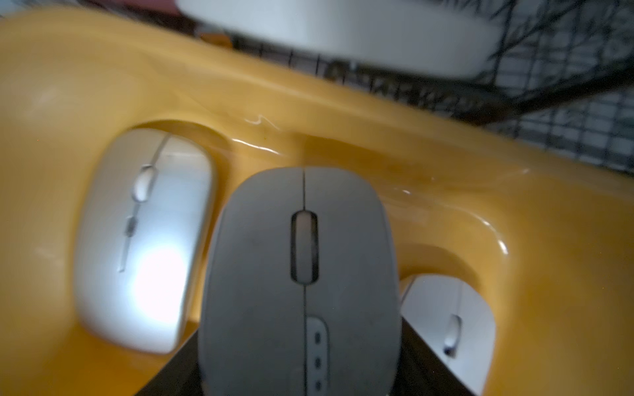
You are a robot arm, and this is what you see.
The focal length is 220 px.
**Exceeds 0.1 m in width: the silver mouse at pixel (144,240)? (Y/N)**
N

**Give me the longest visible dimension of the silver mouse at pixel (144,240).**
~0.102 m

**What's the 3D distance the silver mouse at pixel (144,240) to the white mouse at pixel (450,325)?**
~0.149 m

